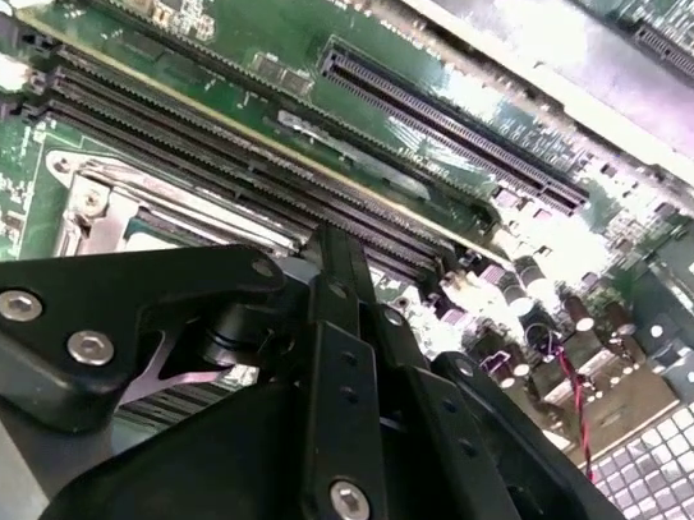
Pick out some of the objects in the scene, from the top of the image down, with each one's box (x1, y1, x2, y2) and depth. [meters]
1. black expansion slot: [321, 43, 589, 215]; 0.133 m
2. black memory slot: [54, 69, 442, 262]; 0.148 m
3. black memory slot: [41, 93, 433, 281]; 0.174 m
4. black cylindrical capacitor: [515, 257, 555, 300]; 0.177 m
5. black cylindrical capacitor: [497, 272, 534, 317]; 0.179 m
6. black cylindrical capacitor: [562, 295, 594, 332]; 0.185 m
7. black cylindrical capacitor: [605, 302, 636, 336]; 0.184 m
8. black cylindrical capacitor: [520, 308, 561, 360]; 0.181 m
9. black cylindrical capacitor: [505, 344, 530, 377]; 0.194 m
10. red wire: [557, 349, 594, 482]; 0.179 m
11. black cylindrical capacitor: [490, 362, 516, 390]; 0.198 m

